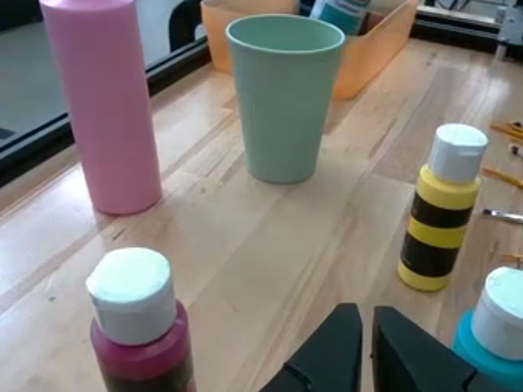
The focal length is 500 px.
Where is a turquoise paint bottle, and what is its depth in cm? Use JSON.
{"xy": [500, 331], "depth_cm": 17.8}
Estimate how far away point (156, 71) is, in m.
0.53
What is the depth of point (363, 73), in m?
0.53
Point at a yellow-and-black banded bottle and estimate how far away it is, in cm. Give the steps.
Location: (443, 205)
Edge pixels: (423, 289), (462, 124)
Size in pixels = √((462 − 423)² + (289 − 124)²) = 170 px
Real size ≈ 10.1 cm
Distance from the camera = focal length × real size / size in pixels = 500 × 10.1 / 170 = 29.7 cm
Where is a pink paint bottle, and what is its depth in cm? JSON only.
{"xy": [88, 8], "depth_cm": 26.3}
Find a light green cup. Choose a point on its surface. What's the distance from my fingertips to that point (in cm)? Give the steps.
Where the fingertips would meet: pixel (368, 338), depth ≈ 11.0 cm
Light green cup: pixel (282, 62), depth ≈ 32.2 cm
Forward = object depth − fingertip depth = 32.2 − 11.0 = 21.2 cm
Right of the fingertips ≈ -3.6 cm
Down from the fingertips ≈ -14.1 cm
Straight-line distance = √(forward² + right² + down²) = √(21.2² + (-3.6)² + (-14.1)²) = 25.7 cm
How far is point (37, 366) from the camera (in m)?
0.24
